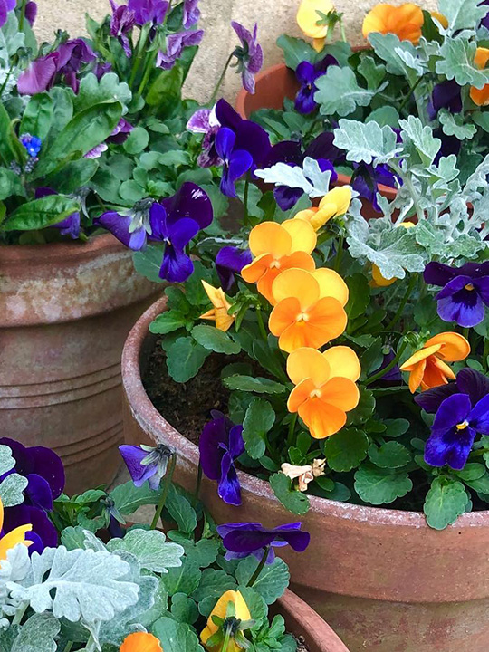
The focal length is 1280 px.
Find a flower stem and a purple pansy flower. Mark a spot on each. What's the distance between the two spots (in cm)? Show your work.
Flower stem: at (164, 492), depth ≈ 71.7 cm
Purple pansy flower: at (222, 455), depth ≈ 73.0 cm
Offset across the image ≈ 3.8 cm
Depth offset = 73.0 - 71.7 = 1.3 cm
Straight-line distance = √(offset across the image² + depth offset²) = √(3.8² + 1.3²) = 4.0 cm
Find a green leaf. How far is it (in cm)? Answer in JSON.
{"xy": [366, 141], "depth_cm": 74.3}
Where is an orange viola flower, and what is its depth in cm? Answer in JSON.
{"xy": [323, 388], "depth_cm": 68.5}
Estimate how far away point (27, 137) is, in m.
0.92
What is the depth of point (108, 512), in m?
0.72
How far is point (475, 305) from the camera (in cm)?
71.3
